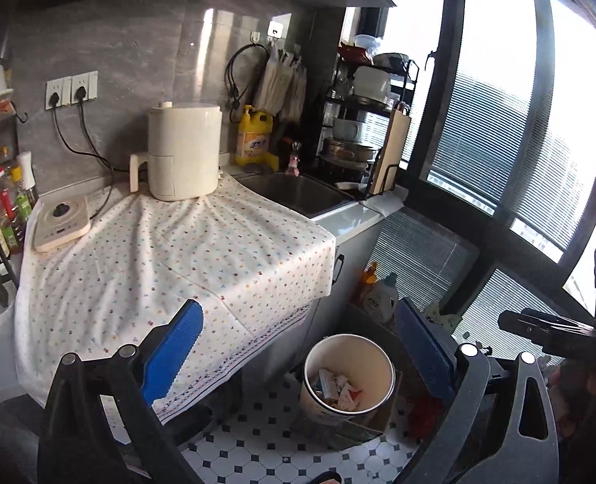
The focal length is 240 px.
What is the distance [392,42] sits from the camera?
27.81 inches

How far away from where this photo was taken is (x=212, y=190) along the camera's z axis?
65.9 cm

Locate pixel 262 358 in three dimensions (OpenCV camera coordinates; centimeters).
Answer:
(-11.5, 37.7, 70.7)

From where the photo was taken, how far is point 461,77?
587 mm

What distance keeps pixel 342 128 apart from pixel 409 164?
304mm

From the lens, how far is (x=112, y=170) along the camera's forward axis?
1.861 ft

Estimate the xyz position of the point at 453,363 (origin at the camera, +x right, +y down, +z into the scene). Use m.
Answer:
(0.057, 0.045, 0.067)

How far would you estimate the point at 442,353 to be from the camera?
0.240 ft

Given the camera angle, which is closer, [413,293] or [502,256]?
[502,256]

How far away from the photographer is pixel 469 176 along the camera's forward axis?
0.72m

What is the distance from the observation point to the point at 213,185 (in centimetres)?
65.6

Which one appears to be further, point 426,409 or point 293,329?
point 426,409

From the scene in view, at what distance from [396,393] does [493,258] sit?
64.5cm

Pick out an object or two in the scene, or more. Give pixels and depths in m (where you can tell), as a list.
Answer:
- small cooker (62,221)
- spotted cloth (172,265): 0.406 m
- white round trash bin (347,375): 0.699 m
- sink (294,190): 0.941 m
- cream air fryer (184,151): 0.523 m

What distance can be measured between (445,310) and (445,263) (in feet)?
0.78

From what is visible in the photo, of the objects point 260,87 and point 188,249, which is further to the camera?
point 260,87

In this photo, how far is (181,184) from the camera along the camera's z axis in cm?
56.7

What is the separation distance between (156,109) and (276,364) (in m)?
0.93
